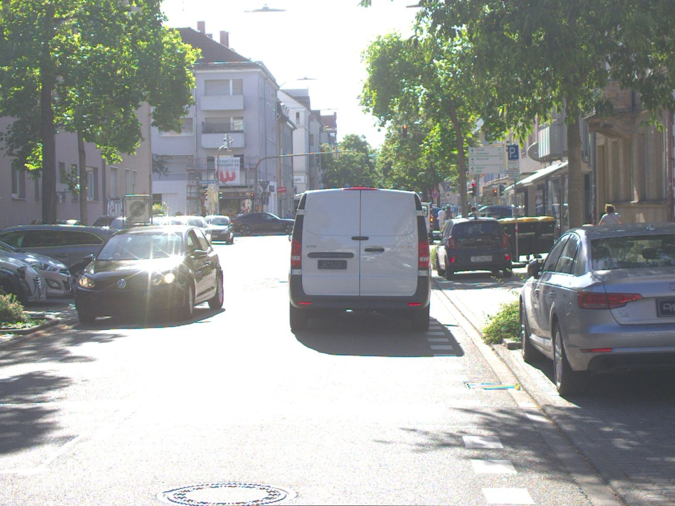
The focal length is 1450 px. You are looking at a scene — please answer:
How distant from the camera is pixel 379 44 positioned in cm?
4199

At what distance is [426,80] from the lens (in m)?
42.2

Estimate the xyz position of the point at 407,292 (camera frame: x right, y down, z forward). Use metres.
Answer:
(0.88, 0.48, 18.15)

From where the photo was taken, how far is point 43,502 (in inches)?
309

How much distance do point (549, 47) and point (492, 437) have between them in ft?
22.1

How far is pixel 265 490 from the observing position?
8.27 metres

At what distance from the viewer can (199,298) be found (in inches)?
866

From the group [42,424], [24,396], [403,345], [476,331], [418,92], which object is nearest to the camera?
[42,424]

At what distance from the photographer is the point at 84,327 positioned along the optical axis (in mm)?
20599

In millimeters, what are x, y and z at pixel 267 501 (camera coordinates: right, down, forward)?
(-378, 1340, 7841)

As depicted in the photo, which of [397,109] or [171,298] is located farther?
[397,109]

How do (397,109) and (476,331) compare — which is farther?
(397,109)

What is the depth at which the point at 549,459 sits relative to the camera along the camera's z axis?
9325mm

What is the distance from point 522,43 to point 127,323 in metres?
8.19

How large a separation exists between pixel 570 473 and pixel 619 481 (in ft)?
1.23

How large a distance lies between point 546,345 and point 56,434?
19.7ft

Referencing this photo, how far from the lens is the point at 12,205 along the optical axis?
45984 mm

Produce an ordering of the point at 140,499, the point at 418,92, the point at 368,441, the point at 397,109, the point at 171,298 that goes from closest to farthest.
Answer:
the point at 140,499, the point at 368,441, the point at 171,298, the point at 418,92, the point at 397,109

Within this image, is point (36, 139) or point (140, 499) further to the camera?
point (36, 139)

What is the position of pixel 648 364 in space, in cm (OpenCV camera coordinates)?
(246, 88, 1147)

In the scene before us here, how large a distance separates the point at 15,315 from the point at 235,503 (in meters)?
13.3

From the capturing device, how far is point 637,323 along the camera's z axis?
11511mm

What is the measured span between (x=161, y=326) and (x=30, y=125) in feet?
75.3
